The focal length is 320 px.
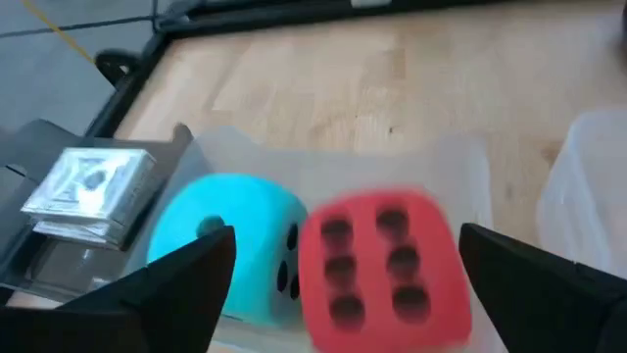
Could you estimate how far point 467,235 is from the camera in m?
0.101

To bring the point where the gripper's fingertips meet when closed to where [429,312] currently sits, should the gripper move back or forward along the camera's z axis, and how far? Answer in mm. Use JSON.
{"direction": "forward", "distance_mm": 27}

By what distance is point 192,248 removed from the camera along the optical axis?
0.086m

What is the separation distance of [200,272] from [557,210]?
0.254 meters

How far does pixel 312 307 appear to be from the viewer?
0.153 m

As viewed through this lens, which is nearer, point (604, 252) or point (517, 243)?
point (517, 243)

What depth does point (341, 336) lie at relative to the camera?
14.6cm

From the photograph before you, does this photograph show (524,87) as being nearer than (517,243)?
No

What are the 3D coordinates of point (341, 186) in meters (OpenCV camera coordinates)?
(0.022, 0.006, 0.280)

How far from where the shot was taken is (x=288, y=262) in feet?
0.614

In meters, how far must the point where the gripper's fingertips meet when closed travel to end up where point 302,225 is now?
0.097

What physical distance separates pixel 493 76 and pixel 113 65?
1.580ft

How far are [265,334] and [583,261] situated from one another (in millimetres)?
222

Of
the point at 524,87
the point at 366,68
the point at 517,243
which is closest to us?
the point at 517,243

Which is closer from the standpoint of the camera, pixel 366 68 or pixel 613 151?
pixel 613 151

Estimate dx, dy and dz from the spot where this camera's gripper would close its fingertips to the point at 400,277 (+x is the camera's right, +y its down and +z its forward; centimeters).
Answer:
(2.9, 2.6, 3.6)

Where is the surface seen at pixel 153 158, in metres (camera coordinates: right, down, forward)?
(-0.139, -0.018, 0.270)

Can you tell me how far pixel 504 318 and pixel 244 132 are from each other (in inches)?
11.96

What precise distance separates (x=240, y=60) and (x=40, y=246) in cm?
30.4

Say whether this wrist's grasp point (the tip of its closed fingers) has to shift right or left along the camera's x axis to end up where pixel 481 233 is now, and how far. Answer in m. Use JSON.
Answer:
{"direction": "right", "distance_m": 0.039}

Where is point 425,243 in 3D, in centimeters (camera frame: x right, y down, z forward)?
(5.3, 3.1, 15.2)

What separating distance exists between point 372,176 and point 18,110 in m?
2.715

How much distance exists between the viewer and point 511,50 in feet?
1.070

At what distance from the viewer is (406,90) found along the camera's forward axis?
12.88 inches

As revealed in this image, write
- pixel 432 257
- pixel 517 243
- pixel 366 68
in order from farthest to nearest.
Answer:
pixel 366 68 → pixel 432 257 → pixel 517 243

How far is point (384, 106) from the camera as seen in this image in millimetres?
322

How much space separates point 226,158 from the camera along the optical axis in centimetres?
25.8
